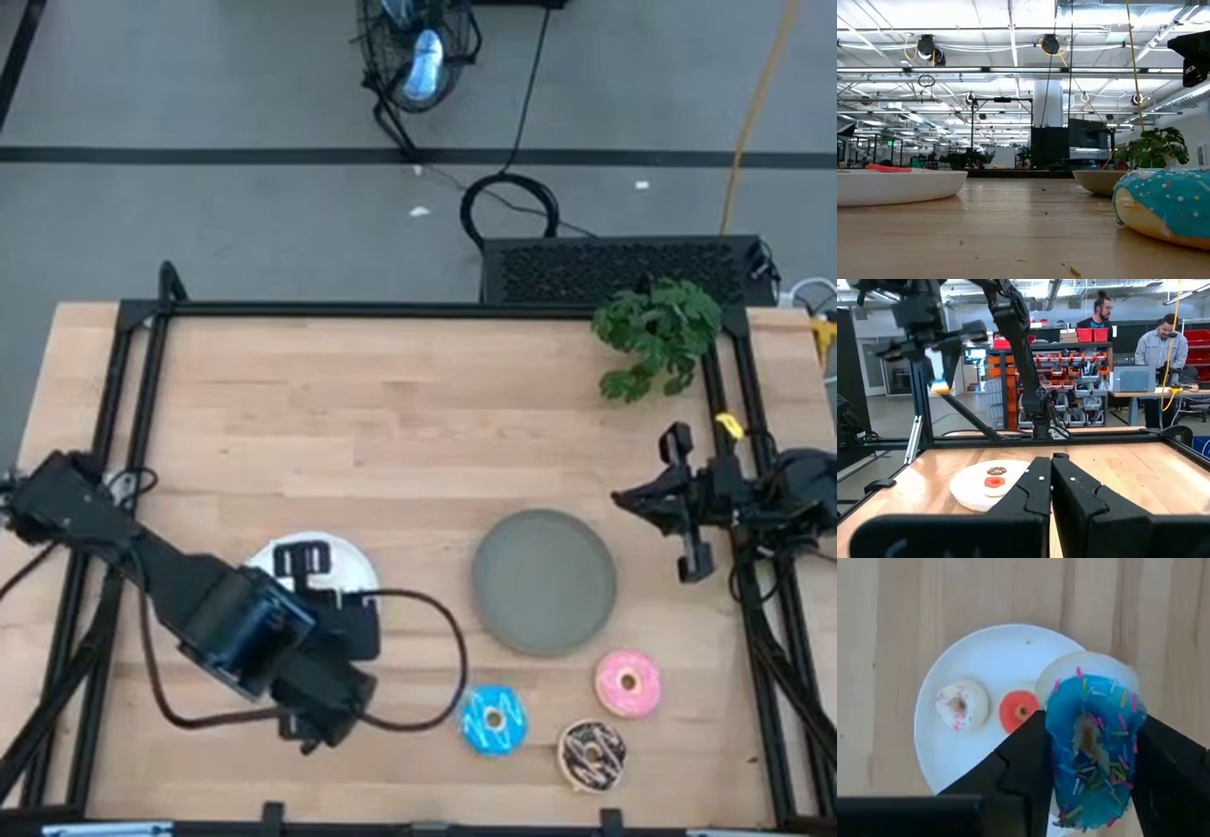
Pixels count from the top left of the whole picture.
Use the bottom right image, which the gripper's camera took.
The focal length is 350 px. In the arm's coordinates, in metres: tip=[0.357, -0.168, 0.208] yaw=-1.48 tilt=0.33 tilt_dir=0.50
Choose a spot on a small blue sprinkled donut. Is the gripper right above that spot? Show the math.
Small blue sprinkled donut: at (1090, 750)
Going straight down, the gripper lands at: (1083, 716)
Gap right in the image ~ 0.003 m
Gap up in the image ~ -0.004 m
Image right, in the arm's axes = (cos(yaw), sin(yaw)) = (cos(-1.48), sin(-1.48)) = (0.091, -0.996)
Image up, in the arm's axes = (-sin(yaw), cos(yaw)) = (0.996, 0.091)
Move = gap right * image right + gap up * image up = 0.003 * (0.091, -0.996) + (-0.004) * (0.996, 0.091) = (-0.004, -0.003) m
Target = tip + move = (0.357, -0.168) + (-0.004, -0.003) = (0.353, -0.171) m
Distance to move = sqrt((-0.004)**2 + (-0.003)**2) = 0.005 m
Lined up (within 0.02 m)? 0.005 < 0.02, so yes
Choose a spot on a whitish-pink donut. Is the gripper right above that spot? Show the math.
Whitish-pink donut: at (961, 705)
Going straight down, the gripper lands at: (1083, 716)
Gap right in the image ~ -0.121 m
Gap up in the image ~ -0.037 m (as if seen from straight overhead; perspective puts the point's pixel above the landing spot)
Image right, in the arm's axes = (cos(yaw), sin(yaw)) = (cos(-1.48), sin(-1.48)) = (0.091, -0.996)
Image up, in the arm's axes = (-sin(yaw), cos(yaw)) = (0.996, 0.091)
Move = gap right * image right + gap up * image up = -0.121 * (0.091, -0.996) + (-0.037) * (0.996, 0.091) = (-0.048, 0.117) m
Target = tip + move = (0.357, -0.168) + (-0.048, 0.117) = (0.309, -0.051) m
Distance to move = sqrt((-0.048)**2 + 0.117**2) = 0.126 m
Lined up (within 0.02 m)? 0.126 >= 0.02, so no
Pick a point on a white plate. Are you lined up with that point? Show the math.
White plate: at (961, 663)
Going straight down, the gripper lands at: (1083, 716)
Gap right in the image ~ -0.122 m
Gap up in the image ~ 0.002 m
Image right, in the arm's axes = (cos(yaw), sin(yaw)) = (cos(-1.48), sin(-1.48)) = (0.091, -0.996)
Image up, in the arm's axes = (-sin(yaw), cos(yaw)) = (0.996, 0.091)
Move = gap right * image right + gap up * image up = -0.122 * (0.091, -0.996) + 0.002 * (0.996, 0.091) = (-0.009, 0.122) m
Target = tip + move = (0.357, -0.168) + (-0.009, 0.122) = (0.348, -0.046) m
Distance to move = sqrt((-0.009)**2 + 0.122**2) = 0.122 m
Lined up (within 0.02 m)? 0.122 >= 0.02, so no
